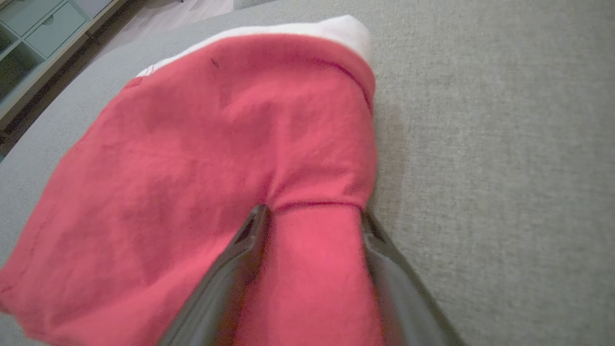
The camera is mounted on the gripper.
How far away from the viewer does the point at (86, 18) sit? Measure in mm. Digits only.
1557

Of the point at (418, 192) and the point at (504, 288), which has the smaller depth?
point at (504, 288)

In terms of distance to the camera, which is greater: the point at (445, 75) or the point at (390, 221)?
point at (445, 75)

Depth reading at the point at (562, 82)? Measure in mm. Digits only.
116

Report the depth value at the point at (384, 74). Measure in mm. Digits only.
153

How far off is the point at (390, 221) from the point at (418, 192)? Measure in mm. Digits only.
19

